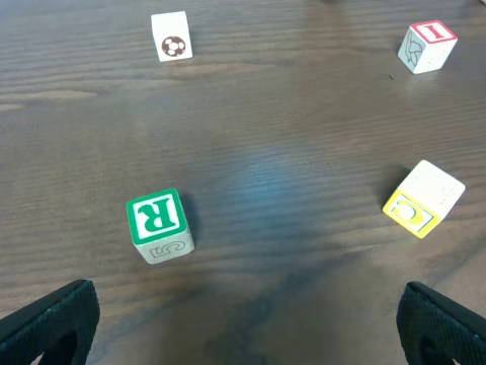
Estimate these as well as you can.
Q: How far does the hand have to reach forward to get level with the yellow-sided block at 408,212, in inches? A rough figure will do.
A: 4
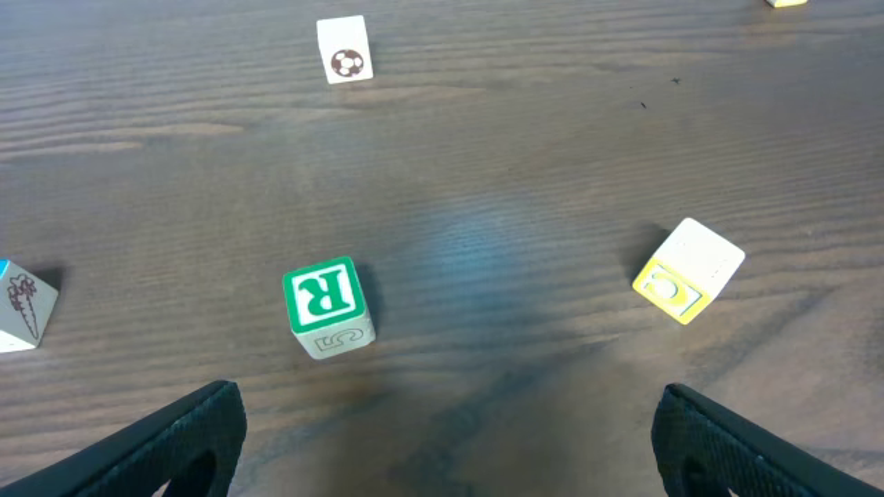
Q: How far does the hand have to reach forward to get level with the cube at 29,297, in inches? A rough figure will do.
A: 4
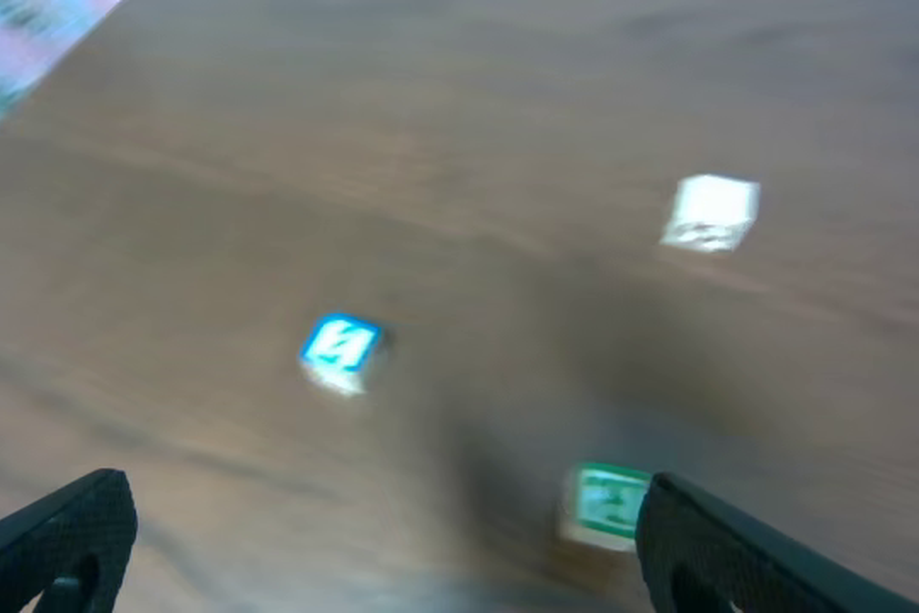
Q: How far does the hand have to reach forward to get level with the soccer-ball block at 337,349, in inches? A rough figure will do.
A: 7
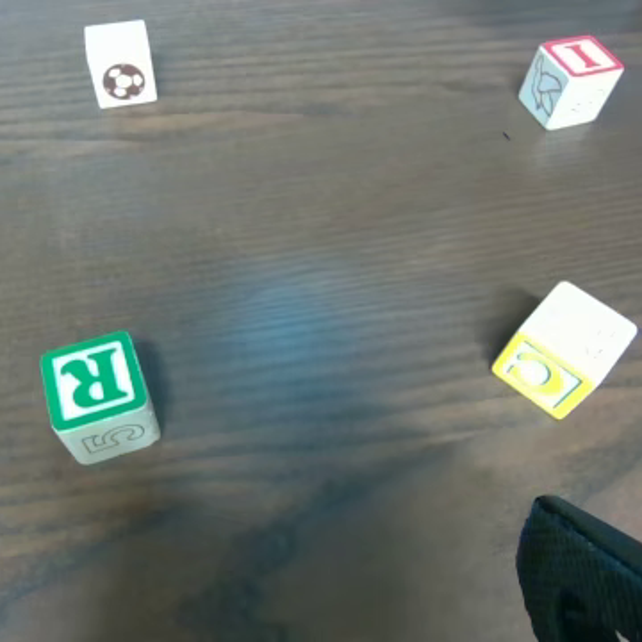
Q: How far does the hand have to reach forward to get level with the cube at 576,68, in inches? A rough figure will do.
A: 9
